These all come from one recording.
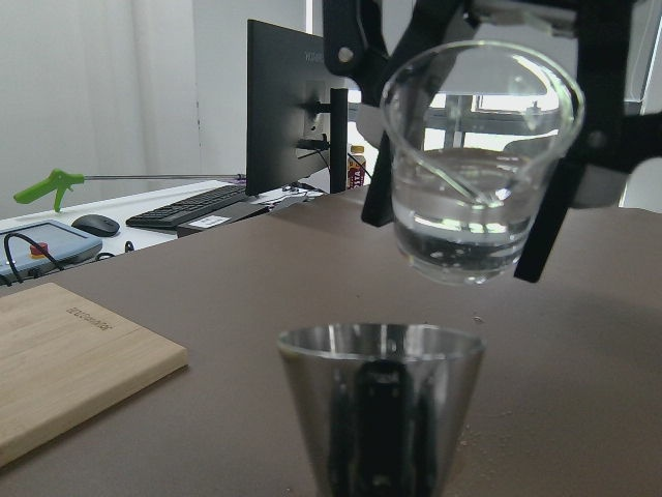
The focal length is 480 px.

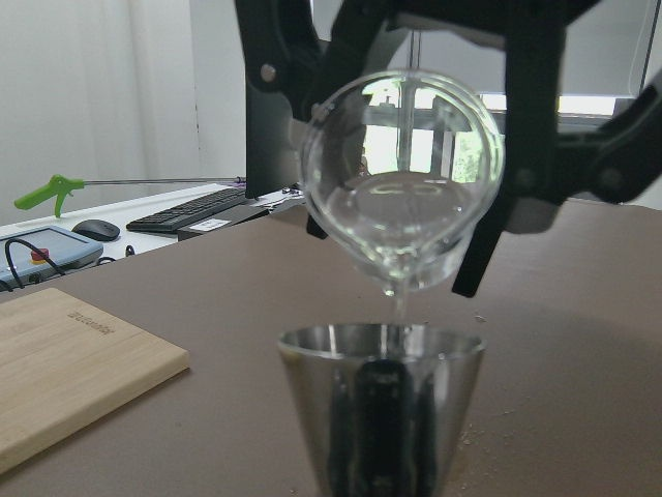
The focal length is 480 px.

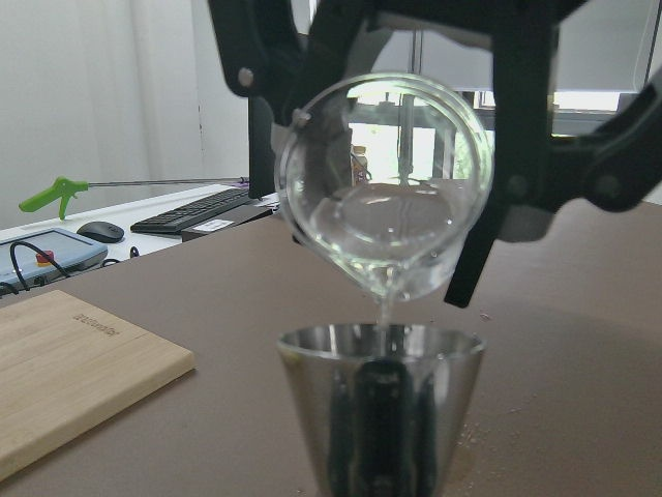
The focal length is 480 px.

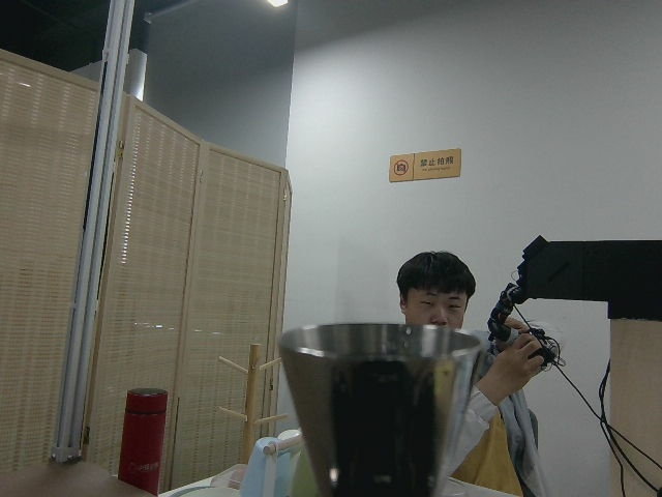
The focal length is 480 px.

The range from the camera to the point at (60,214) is 1.259 meters.
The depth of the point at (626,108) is 2.108 meters.
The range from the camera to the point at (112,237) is 1.362 meters.
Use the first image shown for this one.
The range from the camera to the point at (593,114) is 0.143 meters.
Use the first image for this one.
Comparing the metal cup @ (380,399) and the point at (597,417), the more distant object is the point at (597,417).
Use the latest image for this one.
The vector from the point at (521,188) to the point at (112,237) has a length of 1.802 meters.
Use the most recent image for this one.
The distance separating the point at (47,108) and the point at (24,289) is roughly 0.468 meters.
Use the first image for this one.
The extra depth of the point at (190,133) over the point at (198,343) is 1.859 meters.
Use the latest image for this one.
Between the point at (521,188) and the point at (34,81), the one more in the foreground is the point at (34,81).
